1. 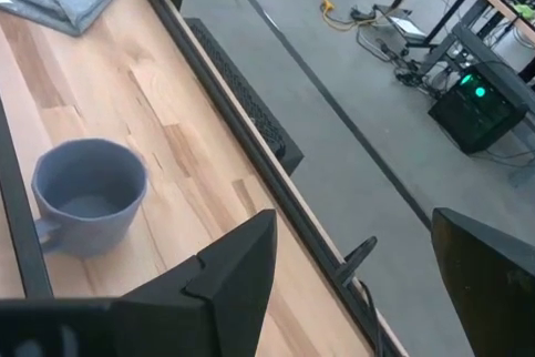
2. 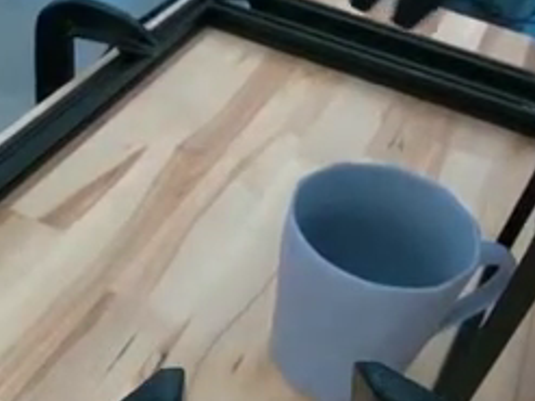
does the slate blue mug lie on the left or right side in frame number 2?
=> right
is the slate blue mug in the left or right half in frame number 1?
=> left
